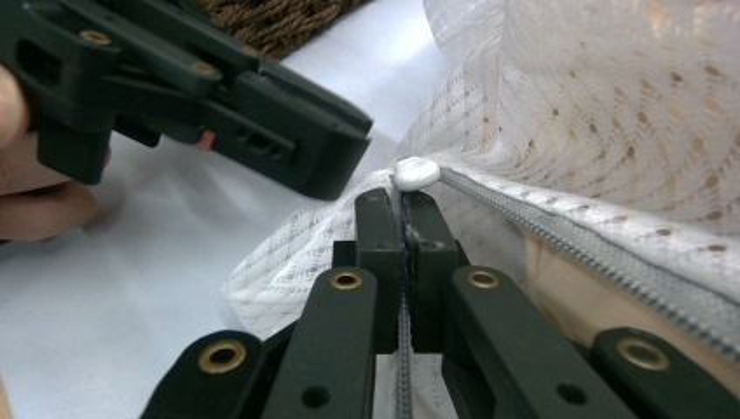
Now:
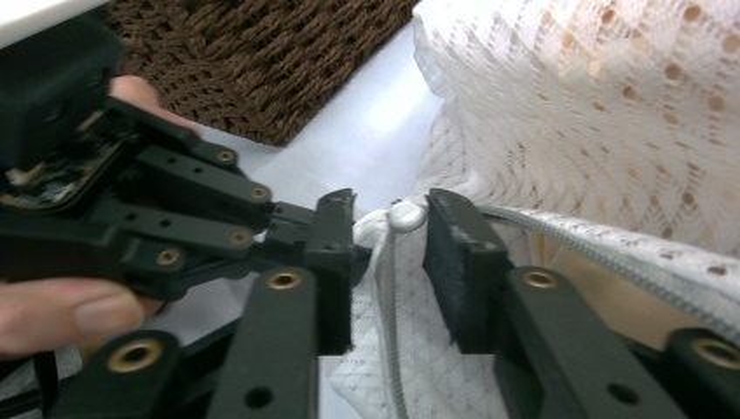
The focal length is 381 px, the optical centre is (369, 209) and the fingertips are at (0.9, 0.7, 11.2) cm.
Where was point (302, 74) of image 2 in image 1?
[282, 3]
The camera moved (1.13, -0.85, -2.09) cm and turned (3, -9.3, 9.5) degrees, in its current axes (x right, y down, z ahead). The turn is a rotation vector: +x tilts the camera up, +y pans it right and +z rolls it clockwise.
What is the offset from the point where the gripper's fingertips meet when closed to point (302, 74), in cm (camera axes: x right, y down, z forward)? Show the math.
Match in image 1: (282, 3)
Lens distortion: small
With the camera's turn undone = (282, 3) rotated by (-3, 9.3, -9.5) degrees = (317, 45)
Parallax in y = 45 - 74 = -29 px
Pixels from centre = 45 - 209 = -164 px
Depth = (focal length * move down - pixels from centre * move ahead) / parallax = (381 * (-0.85) - (-164) * (-2.09)) / (-29) = (-323.85 - 342.76) / (-29) = -666.61 / (-29) = 23.0 cm
Right of the camera = (x - centre x) * depth / focal length = (302 - 369) * 23.0 / 381 = -4.0 cm
Down from the camera = (y - centre y) * depth / focal length = (74 - 209) * 23.0 / 381 = -8.1 cm
Offset = (right, down, depth) - fingertips = (-4.0, -8.1, 23.0) - (0.9, 0.7, 11.2) = (-4.9, -8.8, 11.8) cm
Between the fingers? no
